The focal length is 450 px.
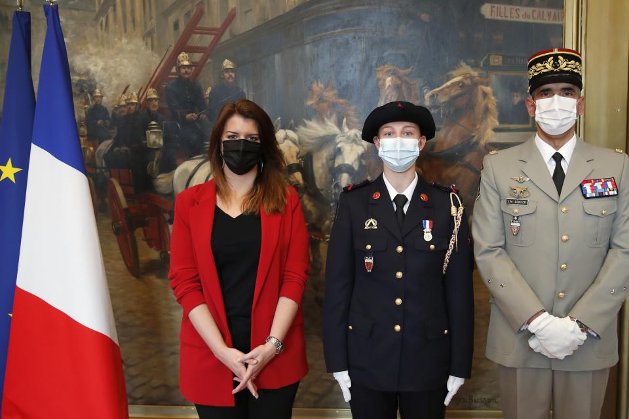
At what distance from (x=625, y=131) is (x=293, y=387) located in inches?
99.6

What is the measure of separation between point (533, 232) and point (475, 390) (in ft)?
5.08

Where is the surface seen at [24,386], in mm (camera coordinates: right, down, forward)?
(-1458, 891, 2275)

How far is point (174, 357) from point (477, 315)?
7.04 feet

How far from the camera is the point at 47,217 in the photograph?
7.56ft

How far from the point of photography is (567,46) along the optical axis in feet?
9.58

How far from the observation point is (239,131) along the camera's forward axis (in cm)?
211

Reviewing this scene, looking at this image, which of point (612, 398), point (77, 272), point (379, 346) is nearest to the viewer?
point (379, 346)

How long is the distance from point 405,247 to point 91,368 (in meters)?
1.71

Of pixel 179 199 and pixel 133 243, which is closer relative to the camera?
pixel 179 199

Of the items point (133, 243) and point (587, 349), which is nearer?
point (587, 349)

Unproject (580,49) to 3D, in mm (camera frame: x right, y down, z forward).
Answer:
(1696, -1020, 2881)

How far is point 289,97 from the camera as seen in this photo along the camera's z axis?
3.06 m

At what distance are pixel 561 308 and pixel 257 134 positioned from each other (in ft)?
5.21

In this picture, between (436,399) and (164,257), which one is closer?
(436,399)

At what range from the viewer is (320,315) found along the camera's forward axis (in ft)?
10.3

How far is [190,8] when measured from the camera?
3.10 metres

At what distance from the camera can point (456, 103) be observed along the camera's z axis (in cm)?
299

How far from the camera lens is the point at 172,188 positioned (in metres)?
3.15

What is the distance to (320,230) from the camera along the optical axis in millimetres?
3123

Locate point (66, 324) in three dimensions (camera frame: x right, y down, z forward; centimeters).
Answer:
(-127, 59, 232)

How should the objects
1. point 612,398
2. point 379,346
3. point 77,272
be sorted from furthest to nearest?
point 612,398
point 77,272
point 379,346

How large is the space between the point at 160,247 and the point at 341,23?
197cm
